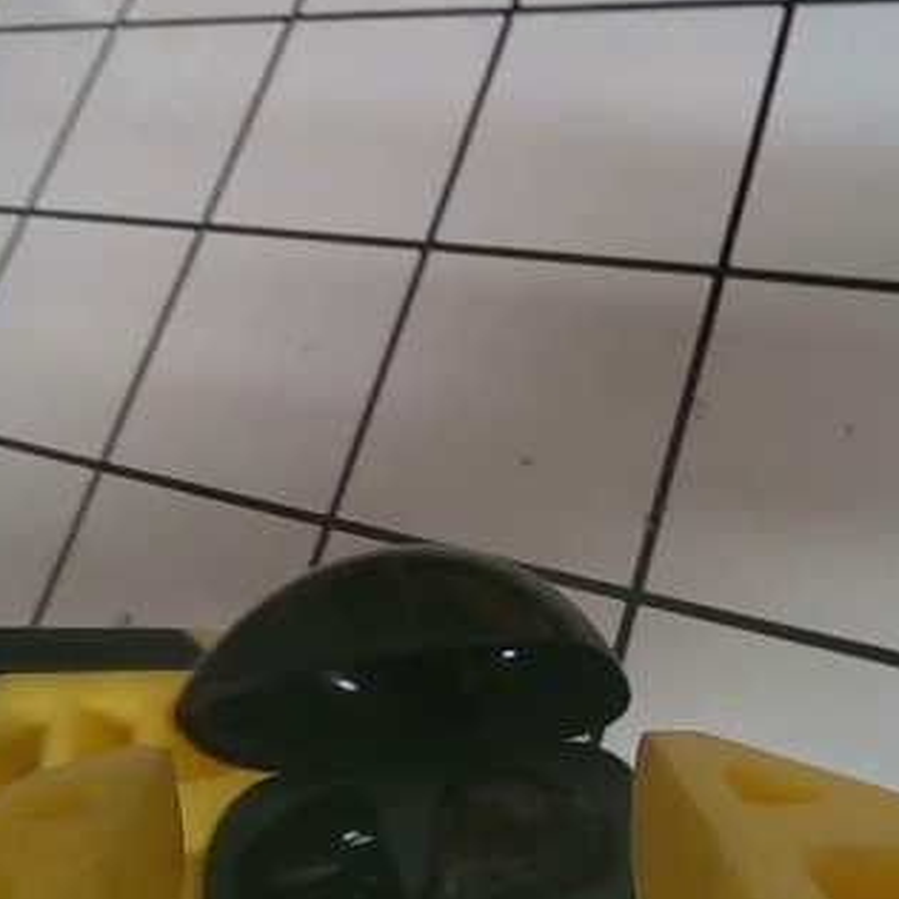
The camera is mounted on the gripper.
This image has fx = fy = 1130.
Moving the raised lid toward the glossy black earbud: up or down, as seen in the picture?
down

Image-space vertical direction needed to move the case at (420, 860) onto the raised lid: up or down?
up

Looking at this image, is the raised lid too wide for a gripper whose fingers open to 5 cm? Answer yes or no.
no

